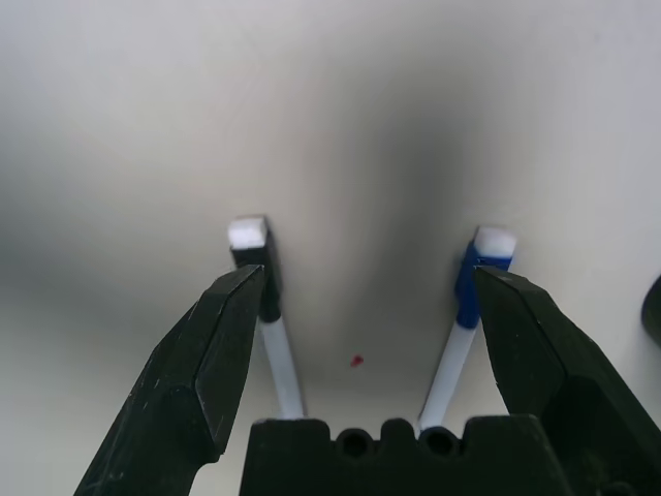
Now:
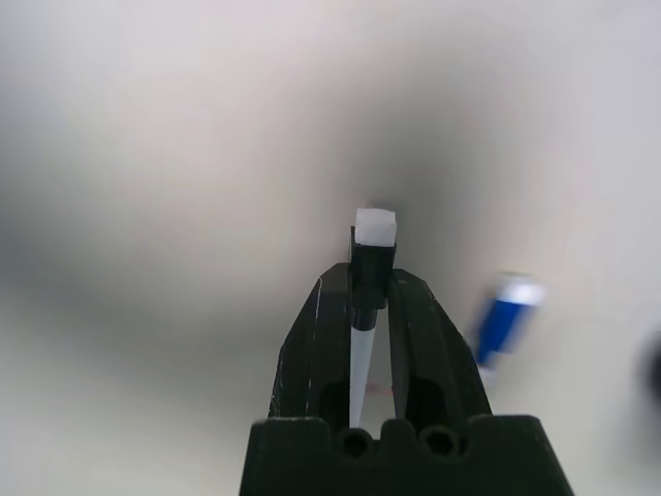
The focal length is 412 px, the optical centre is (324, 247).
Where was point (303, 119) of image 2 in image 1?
[249, 81]
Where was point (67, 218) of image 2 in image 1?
[25, 213]
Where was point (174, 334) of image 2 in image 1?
[154, 322]
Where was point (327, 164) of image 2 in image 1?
[283, 128]
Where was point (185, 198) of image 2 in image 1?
[141, 180]
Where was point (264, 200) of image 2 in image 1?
[223, 174]
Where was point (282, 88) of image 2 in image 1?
[222, 48]
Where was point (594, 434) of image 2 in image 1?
hidden
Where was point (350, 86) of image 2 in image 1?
[295, 38]
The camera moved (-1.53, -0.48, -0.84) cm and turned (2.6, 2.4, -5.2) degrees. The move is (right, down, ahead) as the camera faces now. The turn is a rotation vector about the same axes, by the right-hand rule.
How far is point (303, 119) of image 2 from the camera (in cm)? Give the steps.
Same point in image 1: (249, 81)
Lens distortion: small
With the camera's turn undone = (249, 81) rotated by (-2.6, -2.4, 5.2) degrees = (247, 94)
Parallax in x = 247 − 303 = -56 px
Pixels from centre = 247 − 324 = -77 px
Depth = (focal length × move right − pixels from centre × move ahead) / parallax = (412 × (-1.53) − (-77) × (-0.84)) / (-56) = (-630.36 − 64.68) / (-56) = -695.04 / (-56) = 12.4 cm
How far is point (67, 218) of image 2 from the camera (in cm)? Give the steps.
Same point in image 1: (25, 213)
Lens distortion: small
With the camera's turn undone = (25, 213) rotated by (-2.6, -2.4, 5.2) degrees = (3, 202)
Parallax in x = 3 − 67 = -64 px
Pixels from centre = 3 − 324 = -321 px
Depth = (focal length × move right − pixels from centre × move ahead) / parallax = (412 × (-1.53) − (-321) × (-0.84)) / (-64) = (-630.36 − 269.64) / (-64) = -900 / (-64) = 14.1 cm
